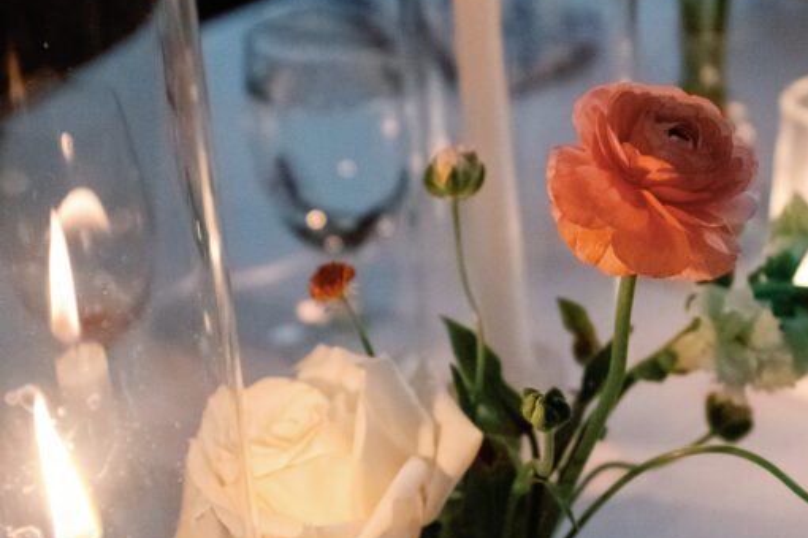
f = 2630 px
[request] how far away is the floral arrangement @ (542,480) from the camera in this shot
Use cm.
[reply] 80.0 cm
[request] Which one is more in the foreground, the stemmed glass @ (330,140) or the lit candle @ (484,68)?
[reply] the lit candle
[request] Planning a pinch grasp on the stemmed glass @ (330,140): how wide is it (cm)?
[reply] 6.8 cm
